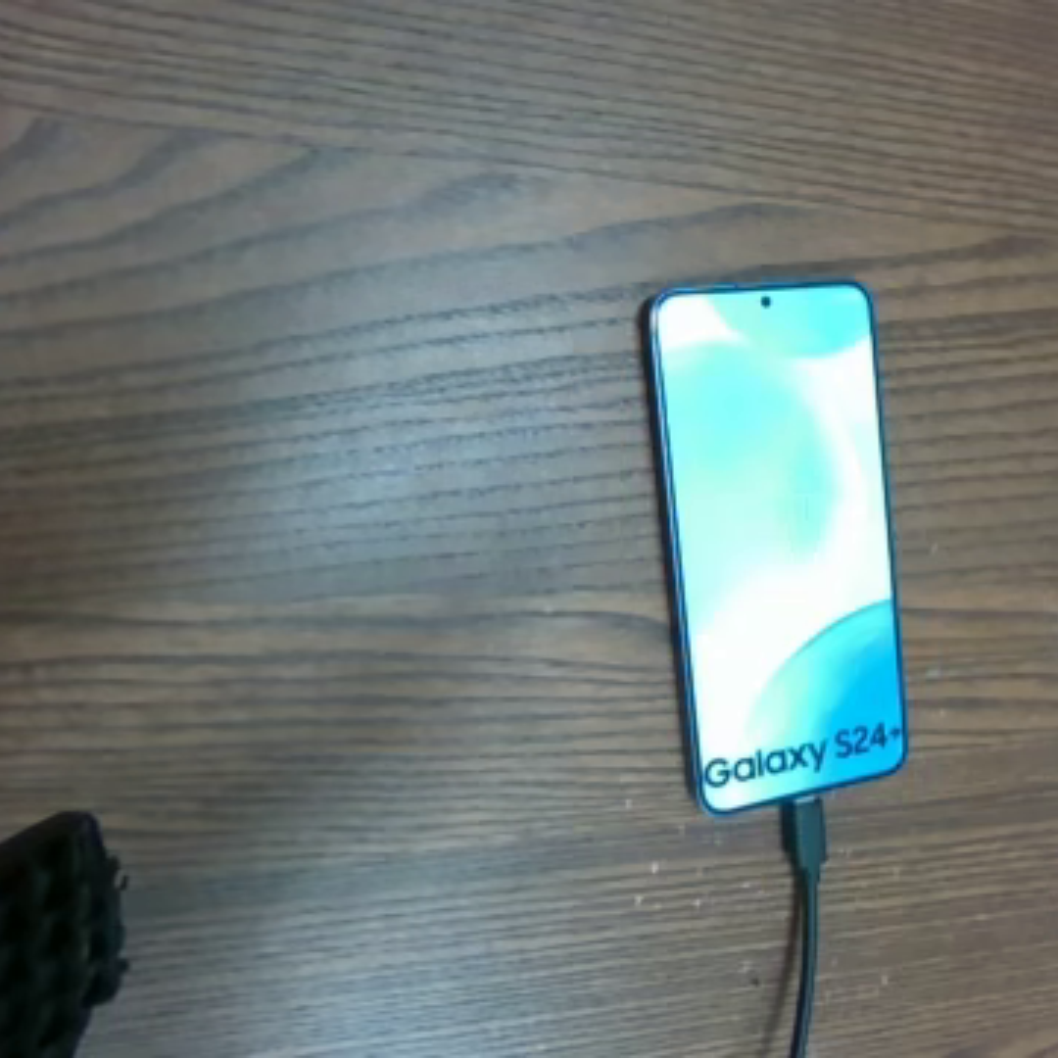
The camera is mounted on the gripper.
Question: how long is the phone at x=765, y=377 actually, not in the image
Answer: ~15.6 centimeters

